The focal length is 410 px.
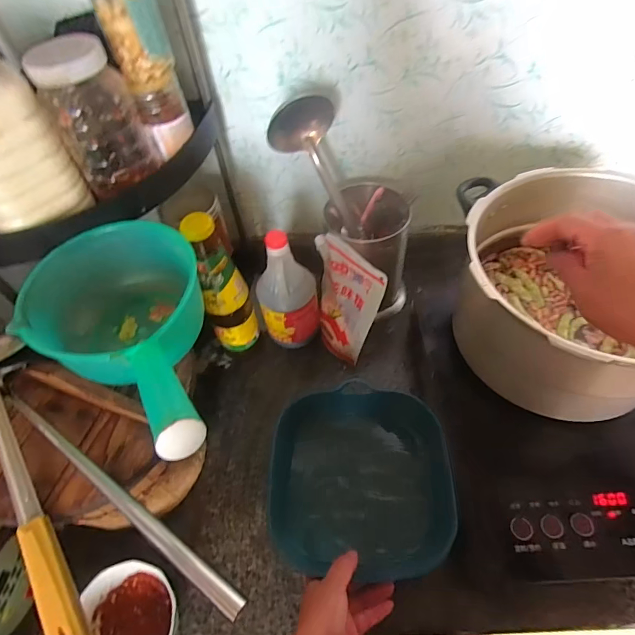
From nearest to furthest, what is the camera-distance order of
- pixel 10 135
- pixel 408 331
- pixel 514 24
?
1. pixel 10 135
2. pixel 514 24
3. pixel 408 331

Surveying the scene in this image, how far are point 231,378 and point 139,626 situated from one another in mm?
330

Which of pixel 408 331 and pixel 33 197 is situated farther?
pixel 408 331

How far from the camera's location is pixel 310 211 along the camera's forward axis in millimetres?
735

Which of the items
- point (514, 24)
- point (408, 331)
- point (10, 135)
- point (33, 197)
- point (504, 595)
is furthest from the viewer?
point (408, 331)

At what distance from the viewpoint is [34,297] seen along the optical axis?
40.5 centimetres

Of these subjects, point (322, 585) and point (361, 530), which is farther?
point (361, 530)

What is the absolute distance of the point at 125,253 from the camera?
45.6 cm

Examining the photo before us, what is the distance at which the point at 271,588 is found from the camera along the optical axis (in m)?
0.499

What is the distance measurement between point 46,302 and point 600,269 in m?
0.487

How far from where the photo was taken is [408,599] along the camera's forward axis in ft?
1.602

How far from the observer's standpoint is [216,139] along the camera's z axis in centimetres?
58.7

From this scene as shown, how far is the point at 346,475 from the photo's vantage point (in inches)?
20.70

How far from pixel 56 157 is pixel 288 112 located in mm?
259

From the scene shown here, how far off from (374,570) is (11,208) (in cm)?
54.4

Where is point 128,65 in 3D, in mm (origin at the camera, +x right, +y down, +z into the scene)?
(-200, -265, 436)

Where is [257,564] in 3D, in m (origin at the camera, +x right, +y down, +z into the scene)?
(-0.075, 0.308, 0.516)

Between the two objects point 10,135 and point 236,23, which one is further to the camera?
point 236,23

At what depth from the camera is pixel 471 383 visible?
1.855 ft

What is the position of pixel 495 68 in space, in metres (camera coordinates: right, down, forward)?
(0.236, -0.330, 0.549)

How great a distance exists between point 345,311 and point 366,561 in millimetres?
326

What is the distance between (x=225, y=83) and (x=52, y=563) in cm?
57.5

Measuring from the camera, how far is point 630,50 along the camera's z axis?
840mm
